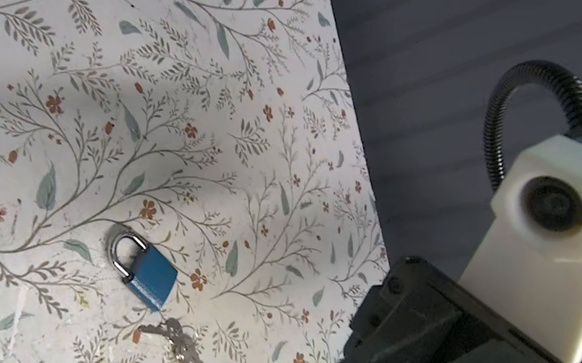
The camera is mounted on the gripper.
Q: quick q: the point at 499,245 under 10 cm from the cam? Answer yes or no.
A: no
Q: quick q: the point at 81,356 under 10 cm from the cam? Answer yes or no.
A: no
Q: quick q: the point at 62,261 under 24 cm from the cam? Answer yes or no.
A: no
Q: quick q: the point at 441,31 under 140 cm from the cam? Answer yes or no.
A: yes
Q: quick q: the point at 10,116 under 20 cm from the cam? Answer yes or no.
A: no
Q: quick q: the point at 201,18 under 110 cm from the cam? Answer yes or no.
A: yes
